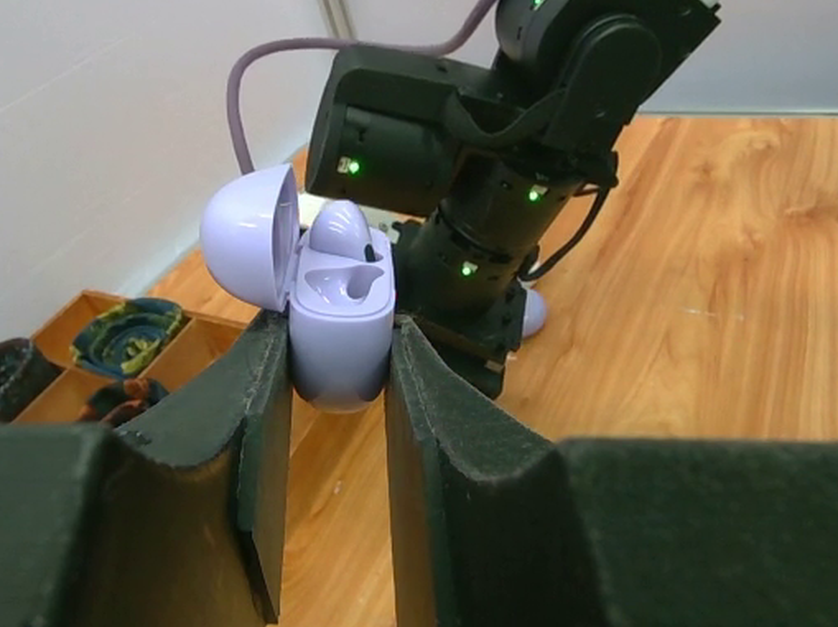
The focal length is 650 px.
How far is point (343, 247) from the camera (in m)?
0.14
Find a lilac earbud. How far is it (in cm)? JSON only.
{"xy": [338, 229], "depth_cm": 13.7}
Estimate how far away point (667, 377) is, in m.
0.43
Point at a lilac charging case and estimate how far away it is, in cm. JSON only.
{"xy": [338, 298], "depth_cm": 12.2}
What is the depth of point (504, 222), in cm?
30.4
